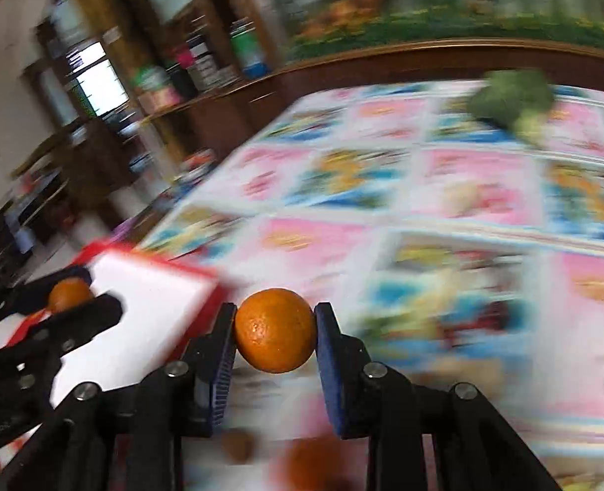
<question>Give me the direct distance from the surface at <90, 183> to the surface at <114, 183>.
[A] 5318 millimeters
[B] 2866 millimeters</question>
<answer>[B]</answer>
<question>Seen from the camera, which is farther off, the surface at <114, 183> or the surface at <82, 230>?
[A] the surface at <114, 183>
[B] the surface at <82, 230></question>
<answer>[A]</answer>
<question>depth from camera for the surface at <71, 432>
[A] 46 millimeters
[B] 23 millimeters
[C] 93 millimeters</question>
<answer>[A]</answer>
<question>How far is the surface at <369, 242> beyond the surface at <333, 342> as seen from the camera?
[A] 165 millimeters
[B] 551 millimeters
[C] 302 millimeters</question>
<answer>[A]</answer>
